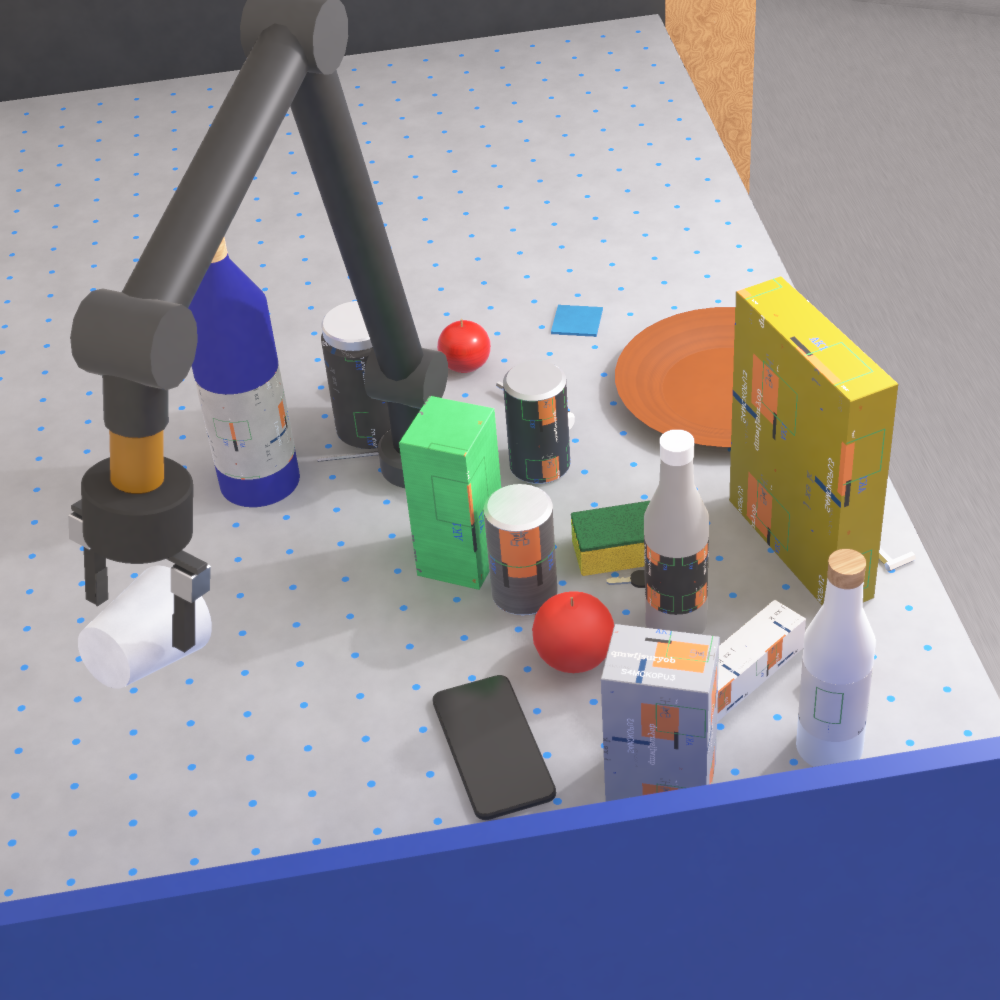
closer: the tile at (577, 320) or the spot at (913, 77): the tile at (577, 320)
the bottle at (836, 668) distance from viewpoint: 1.45 m
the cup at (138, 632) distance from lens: 1.37 m
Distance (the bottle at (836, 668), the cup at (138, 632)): 0.58 m
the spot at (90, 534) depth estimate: 1.32 m
